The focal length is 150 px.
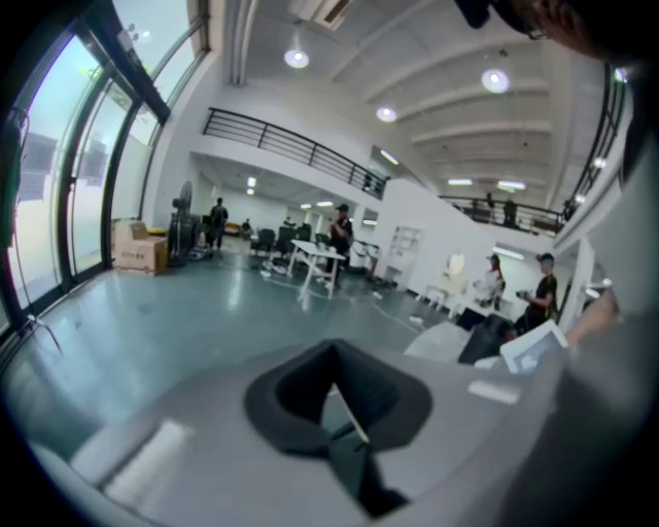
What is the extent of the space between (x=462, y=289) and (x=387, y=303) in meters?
1.899

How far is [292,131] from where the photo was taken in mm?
3433

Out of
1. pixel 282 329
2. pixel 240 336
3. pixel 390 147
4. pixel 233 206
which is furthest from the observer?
pixel 233 206

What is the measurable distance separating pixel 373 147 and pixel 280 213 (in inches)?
214.77

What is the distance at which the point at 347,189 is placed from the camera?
15.111 feet

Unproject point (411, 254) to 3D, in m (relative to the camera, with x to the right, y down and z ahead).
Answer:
(2.345, -0.249, 4.173)

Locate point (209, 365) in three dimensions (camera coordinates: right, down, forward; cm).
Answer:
(-82.1, 70.1, 77.9)

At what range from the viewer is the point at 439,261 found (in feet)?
11.792

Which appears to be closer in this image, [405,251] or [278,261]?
[278,261]

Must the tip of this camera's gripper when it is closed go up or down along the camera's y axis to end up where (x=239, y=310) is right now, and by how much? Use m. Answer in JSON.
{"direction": "down", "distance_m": 0.463}

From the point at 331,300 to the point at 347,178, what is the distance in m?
4.184

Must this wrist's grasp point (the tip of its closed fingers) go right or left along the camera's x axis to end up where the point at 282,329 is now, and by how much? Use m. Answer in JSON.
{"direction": "left", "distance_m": 0.479}

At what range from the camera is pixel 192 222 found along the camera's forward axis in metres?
2.386

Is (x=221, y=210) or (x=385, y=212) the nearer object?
(x=221, y=210)

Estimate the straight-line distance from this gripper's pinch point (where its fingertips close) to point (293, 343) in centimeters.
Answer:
140.5

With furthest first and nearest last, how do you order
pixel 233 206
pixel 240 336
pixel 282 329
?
pixel 233 206 > pixel 282 329 > pixel 240 336

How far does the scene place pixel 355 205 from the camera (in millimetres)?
5117

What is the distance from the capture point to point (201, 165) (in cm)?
333.5

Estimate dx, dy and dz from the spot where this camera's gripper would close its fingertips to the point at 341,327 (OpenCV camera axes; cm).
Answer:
(12.3, 70.5, 162.4)

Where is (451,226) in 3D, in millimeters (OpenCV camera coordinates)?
(3131, -942, 3348)

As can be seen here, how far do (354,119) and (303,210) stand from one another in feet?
17.187

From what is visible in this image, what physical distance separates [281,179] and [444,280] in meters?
5.120

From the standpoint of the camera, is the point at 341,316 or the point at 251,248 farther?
the point at 251,248

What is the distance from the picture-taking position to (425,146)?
5.065m

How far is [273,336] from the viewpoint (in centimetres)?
130.3

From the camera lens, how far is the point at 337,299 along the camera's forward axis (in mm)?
2521

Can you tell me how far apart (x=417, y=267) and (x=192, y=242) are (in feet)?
18.177
